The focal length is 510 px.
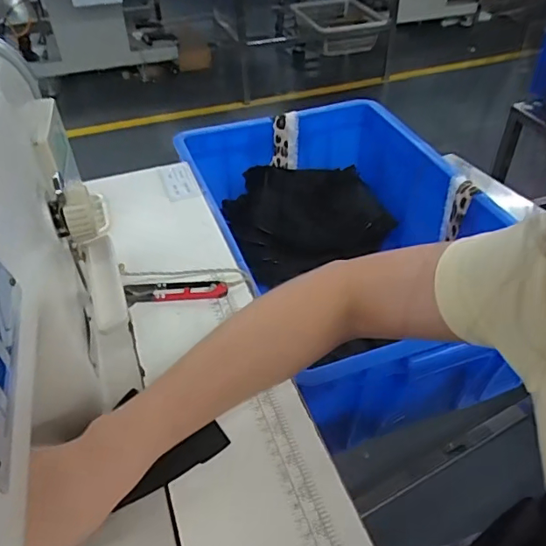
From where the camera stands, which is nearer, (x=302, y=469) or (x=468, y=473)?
(x=302, y=469)

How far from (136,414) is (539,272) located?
259 millimetres

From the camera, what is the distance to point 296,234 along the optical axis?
2.665 ft

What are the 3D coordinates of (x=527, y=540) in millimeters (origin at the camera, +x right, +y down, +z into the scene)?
(226, 238, 450)

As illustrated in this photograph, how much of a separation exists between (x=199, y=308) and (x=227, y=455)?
0.149 m

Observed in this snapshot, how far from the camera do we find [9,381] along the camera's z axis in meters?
0.197

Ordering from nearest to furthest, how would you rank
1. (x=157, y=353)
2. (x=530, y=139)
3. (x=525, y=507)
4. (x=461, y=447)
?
1. (x=157, y=353)
2. (x=525, y=507)
3. (x=461, y=447)
4. (x=530, y=139)

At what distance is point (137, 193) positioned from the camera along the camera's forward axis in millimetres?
579

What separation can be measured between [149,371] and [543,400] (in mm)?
286

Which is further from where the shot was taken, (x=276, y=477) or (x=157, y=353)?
(x=157, y=353)

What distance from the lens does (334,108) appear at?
897 millimetres

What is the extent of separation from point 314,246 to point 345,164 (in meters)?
0.204

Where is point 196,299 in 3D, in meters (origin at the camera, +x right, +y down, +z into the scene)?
(-0.071, 0.025, 0.471)

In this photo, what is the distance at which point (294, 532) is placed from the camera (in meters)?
0.324

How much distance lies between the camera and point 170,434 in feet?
1.019

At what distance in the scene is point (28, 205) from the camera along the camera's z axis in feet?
1.114

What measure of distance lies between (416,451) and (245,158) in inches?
26.65

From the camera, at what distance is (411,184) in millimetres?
878

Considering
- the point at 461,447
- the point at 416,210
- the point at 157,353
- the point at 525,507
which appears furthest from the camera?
the point at 461,447

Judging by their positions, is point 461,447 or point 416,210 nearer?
point 416,210

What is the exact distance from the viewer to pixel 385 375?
51.1cm

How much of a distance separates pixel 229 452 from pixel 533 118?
1520 mm

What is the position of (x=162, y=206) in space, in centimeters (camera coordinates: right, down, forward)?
(-12.6, -7.6, 57.7)
